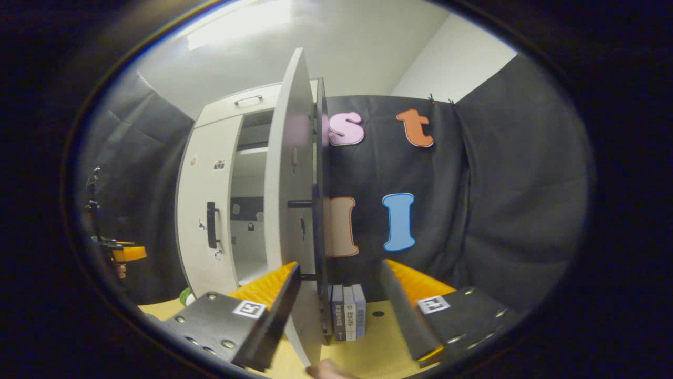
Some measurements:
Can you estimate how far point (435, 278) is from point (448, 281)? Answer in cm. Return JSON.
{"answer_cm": 11.2}
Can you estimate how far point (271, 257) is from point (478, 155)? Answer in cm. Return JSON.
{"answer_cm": 95.3}
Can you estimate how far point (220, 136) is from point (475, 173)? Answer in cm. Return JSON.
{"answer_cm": 109.2}
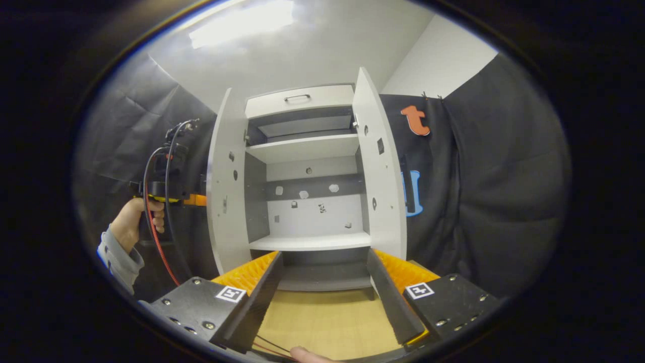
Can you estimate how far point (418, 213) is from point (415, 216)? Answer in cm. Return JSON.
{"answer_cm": 3.1}
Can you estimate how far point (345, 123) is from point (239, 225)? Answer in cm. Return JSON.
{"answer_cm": 69.9}
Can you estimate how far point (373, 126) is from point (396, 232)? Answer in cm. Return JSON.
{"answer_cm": 30.3}
